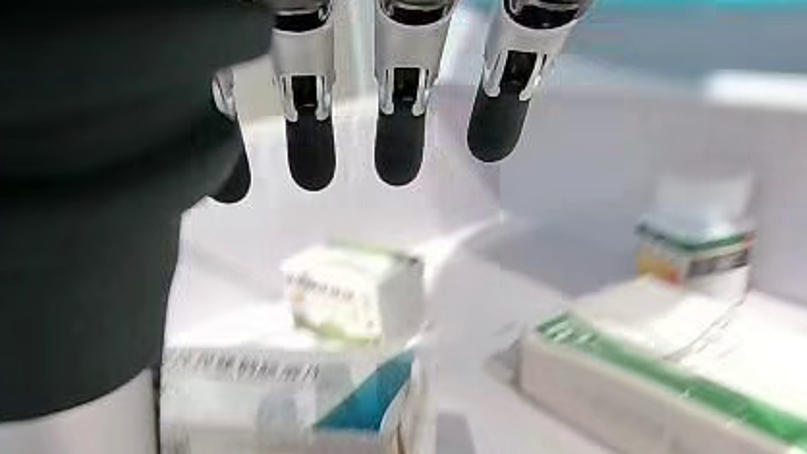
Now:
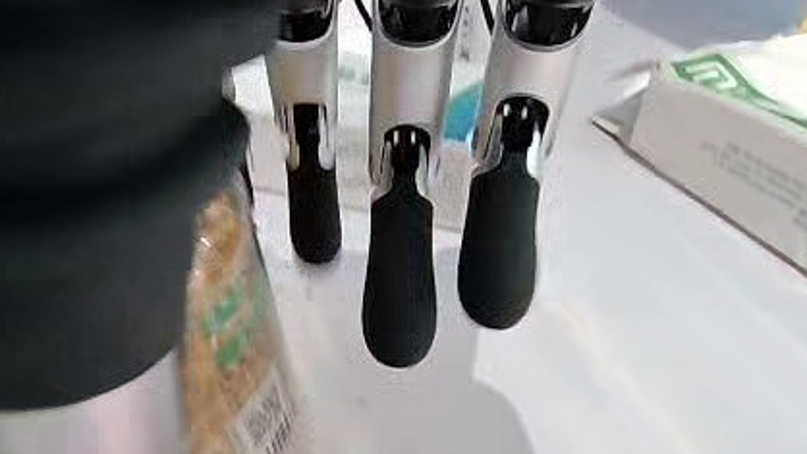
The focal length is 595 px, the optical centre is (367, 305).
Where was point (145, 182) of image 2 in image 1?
on the gripper
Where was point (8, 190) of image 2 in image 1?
on the gripper
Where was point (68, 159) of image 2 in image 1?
on the gripper
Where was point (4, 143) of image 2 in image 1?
on the gripper
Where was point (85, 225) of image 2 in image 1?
on the gripper
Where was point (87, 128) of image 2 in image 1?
on the gripper
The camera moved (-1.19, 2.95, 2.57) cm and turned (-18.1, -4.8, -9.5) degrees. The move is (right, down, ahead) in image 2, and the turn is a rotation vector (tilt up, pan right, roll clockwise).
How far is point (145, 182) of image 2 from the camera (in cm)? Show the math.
Match in image 1: it moves with the camera, so can't triangulate
Depth by eye ~ 4.5 cm
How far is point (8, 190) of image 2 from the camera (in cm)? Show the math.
Match in image 1: it moves with the camera, so can't triangulate
Depth by eye ~ 4.1 cm
